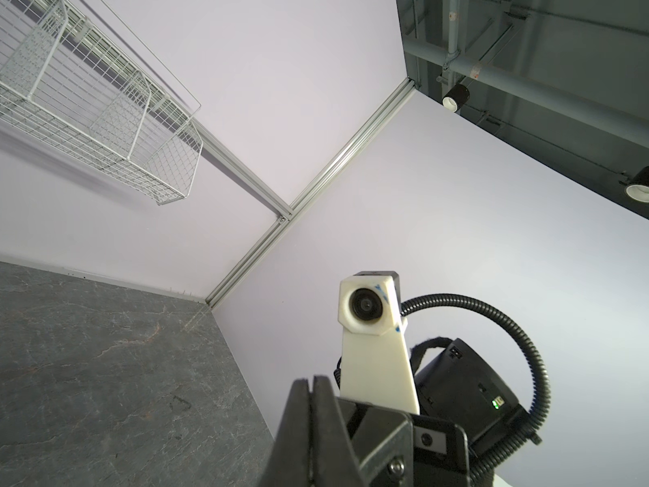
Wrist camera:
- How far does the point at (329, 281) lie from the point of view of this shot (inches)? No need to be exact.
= 32
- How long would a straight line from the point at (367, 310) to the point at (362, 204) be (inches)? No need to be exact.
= 28
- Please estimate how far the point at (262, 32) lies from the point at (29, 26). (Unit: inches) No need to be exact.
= 14
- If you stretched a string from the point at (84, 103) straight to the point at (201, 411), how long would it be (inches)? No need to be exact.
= 23
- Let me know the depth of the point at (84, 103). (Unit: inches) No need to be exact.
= 16
